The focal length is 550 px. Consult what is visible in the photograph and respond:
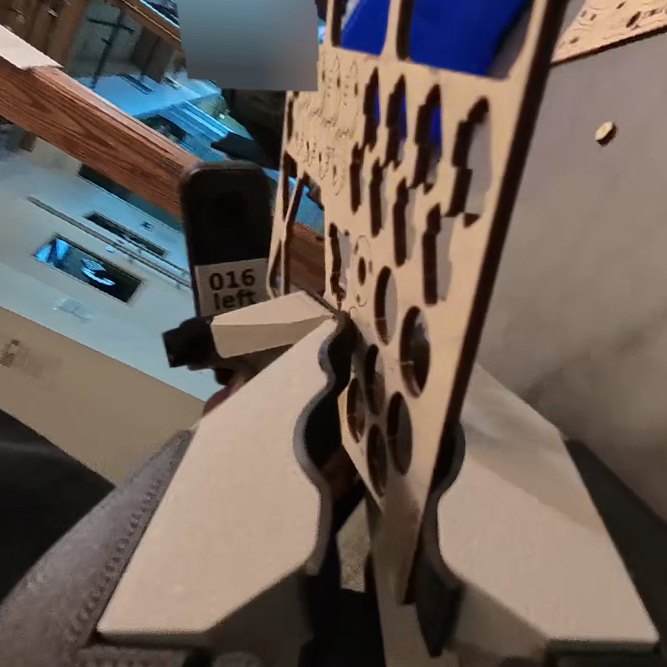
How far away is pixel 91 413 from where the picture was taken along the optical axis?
422.5cm

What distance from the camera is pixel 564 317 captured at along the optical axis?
0.615 feet

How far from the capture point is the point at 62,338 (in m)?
4.112

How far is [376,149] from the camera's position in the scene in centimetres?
12.7

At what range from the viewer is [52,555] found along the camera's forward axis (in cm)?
7.5

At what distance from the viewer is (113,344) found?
4351 mm

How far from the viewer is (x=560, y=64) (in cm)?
30.6

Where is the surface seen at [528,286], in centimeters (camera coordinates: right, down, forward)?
(8.1, -1.8, 22.0)

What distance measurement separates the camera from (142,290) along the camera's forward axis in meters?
5.190

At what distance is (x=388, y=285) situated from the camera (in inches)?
5.29
